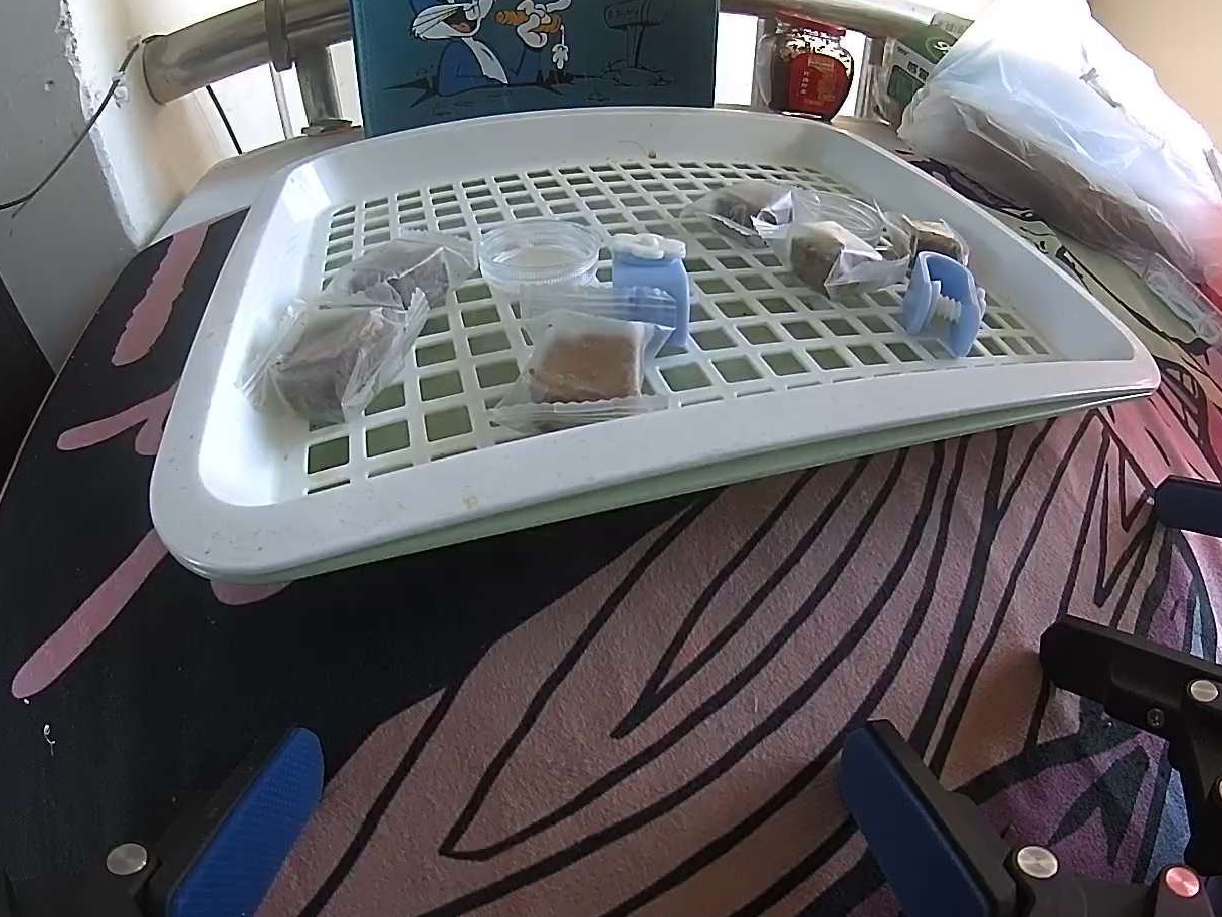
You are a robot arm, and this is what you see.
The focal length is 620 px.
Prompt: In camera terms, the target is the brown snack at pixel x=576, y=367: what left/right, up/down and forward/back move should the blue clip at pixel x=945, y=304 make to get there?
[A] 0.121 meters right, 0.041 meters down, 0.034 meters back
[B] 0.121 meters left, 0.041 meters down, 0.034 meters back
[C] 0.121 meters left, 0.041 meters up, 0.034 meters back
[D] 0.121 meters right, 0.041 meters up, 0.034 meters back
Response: [B]

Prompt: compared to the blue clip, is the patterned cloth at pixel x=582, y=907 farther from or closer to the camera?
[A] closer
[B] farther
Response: [A]

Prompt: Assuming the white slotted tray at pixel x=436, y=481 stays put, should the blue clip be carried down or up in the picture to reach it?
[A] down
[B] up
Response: [A]

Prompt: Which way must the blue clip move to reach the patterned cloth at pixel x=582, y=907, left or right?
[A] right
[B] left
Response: [B]

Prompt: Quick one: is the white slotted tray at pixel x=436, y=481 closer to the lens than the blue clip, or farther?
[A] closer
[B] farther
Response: [A]

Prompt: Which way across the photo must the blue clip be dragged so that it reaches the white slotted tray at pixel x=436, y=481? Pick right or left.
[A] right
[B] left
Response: [B]

